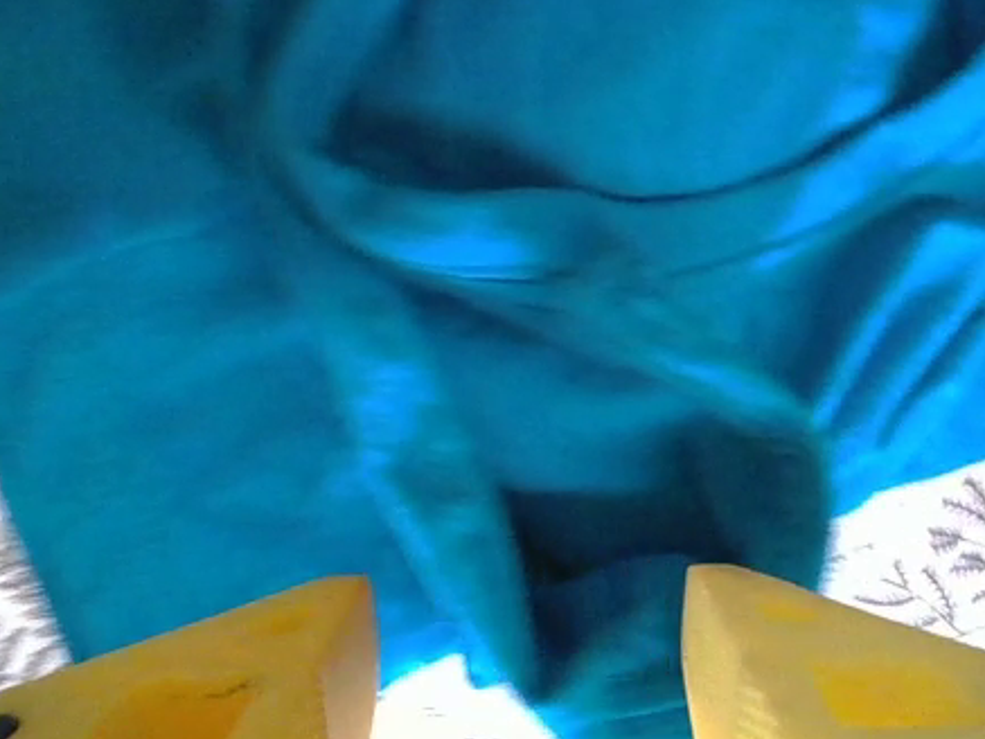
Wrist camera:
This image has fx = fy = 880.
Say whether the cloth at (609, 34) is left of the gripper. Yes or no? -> No
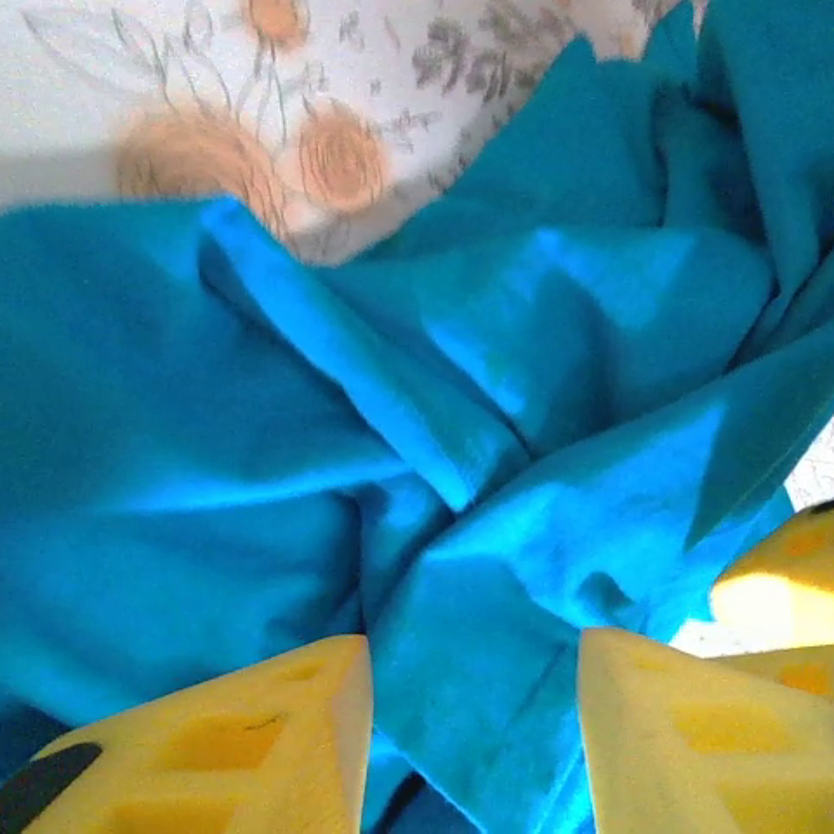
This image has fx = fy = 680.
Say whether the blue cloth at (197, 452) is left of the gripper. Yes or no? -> Yes
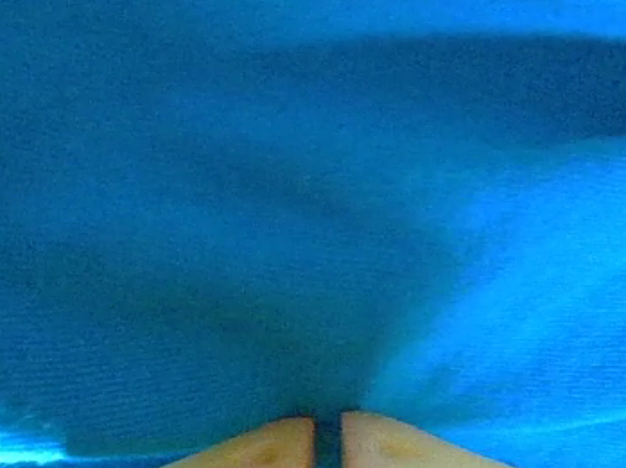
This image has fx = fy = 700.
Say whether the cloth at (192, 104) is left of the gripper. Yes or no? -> Yes
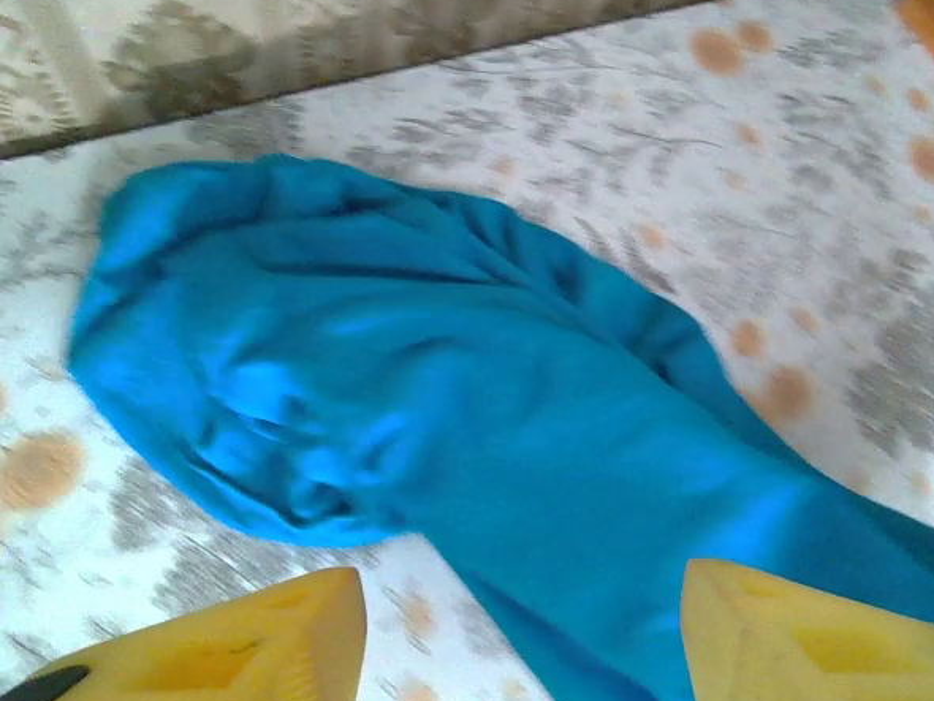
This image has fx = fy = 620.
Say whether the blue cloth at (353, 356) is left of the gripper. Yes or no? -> Yes
